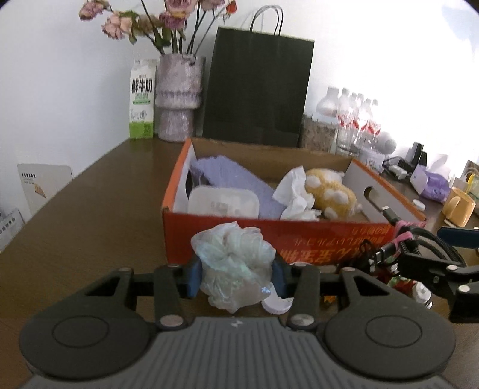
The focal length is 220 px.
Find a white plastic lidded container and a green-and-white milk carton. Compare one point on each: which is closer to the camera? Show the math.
White plastic lidded container: pixel (223, 203), depth ≈ 20.0 cm
Green-and-white milk carton: pixel (142, 99), depth ≈ 53.2 cm
Depths: 20.0 < 53.2
Answer: white plastic lidded container
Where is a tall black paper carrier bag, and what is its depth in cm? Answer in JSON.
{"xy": [257, 87], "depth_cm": 51.1}
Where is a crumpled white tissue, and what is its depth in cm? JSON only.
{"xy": [295, 191], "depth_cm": 31.0}
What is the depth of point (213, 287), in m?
0.12
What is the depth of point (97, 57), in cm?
52.9
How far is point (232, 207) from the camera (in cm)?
20.0
